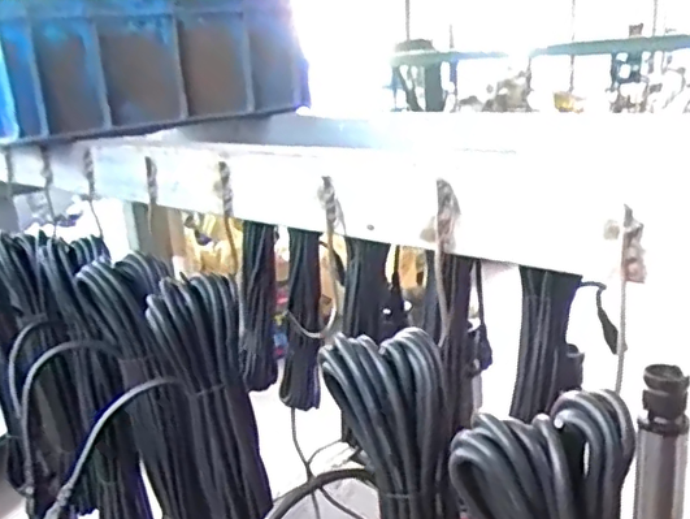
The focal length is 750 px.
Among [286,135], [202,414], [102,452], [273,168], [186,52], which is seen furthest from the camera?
[286,135]

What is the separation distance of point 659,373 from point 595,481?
0.630 m

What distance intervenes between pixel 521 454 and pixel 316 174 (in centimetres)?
25.7

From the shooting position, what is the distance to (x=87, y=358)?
731 mm

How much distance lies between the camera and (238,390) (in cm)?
63.5

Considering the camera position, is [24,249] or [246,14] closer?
[24,249]

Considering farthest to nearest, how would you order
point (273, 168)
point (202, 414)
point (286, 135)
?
point (286, 135), point (202, 414), point (273, 168)

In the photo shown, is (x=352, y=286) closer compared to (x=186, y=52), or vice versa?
(x=186, y=52)

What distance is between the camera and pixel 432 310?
0.901 meters

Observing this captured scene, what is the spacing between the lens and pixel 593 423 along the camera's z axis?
14.45 inches

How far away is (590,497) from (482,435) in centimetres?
5.8

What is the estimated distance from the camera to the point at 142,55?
838 millimetres

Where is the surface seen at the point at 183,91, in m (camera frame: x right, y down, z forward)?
(-0.185, -0.193, 0.853)

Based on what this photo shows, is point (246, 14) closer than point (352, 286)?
Yes

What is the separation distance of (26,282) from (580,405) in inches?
26.47

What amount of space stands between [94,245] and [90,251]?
0.033ft

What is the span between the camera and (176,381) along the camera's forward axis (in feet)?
2.045

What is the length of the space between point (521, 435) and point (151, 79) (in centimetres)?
67.1

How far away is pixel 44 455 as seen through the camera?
2.121 ft

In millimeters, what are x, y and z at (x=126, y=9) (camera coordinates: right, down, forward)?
(-226, -258, 766)

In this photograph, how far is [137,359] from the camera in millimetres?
675

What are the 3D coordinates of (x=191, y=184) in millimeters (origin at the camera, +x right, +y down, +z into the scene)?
(-138, -68, 666)

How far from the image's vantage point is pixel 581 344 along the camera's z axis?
1.019 m
